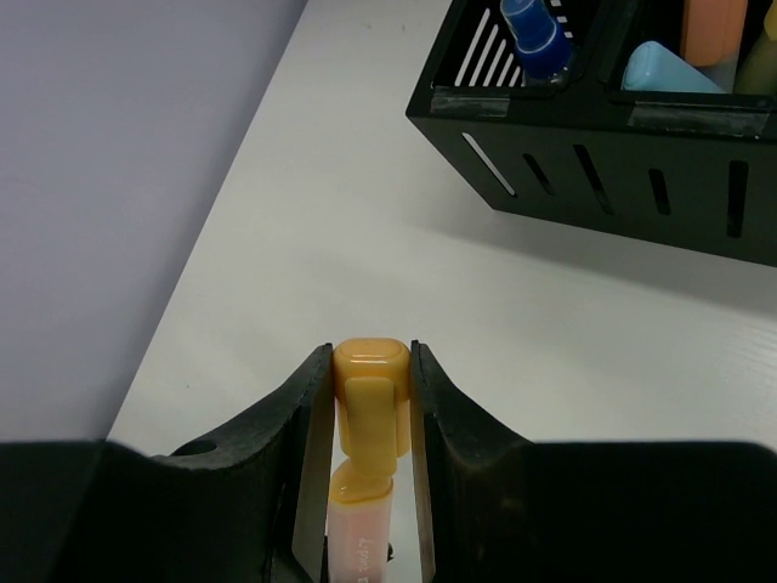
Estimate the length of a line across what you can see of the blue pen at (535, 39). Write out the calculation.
True size ≈ 2.2 cm
Edge pixels: (516, 46), (563, 31)
Apparent size = √((563 − 516)² + (46 − 31)²) = 49 px
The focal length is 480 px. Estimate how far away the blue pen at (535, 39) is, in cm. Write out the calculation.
Distance = focal length × true size / apparent size = 480 × 2.2 / 49 = 21.6 cm
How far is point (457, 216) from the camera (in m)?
0.375
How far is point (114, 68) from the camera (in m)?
0.474
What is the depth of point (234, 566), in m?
0.059
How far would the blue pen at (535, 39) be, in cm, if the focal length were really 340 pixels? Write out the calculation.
Distance = focal length × true size / apparent size = 340 × 2.2 / 49 = 15.3 cm
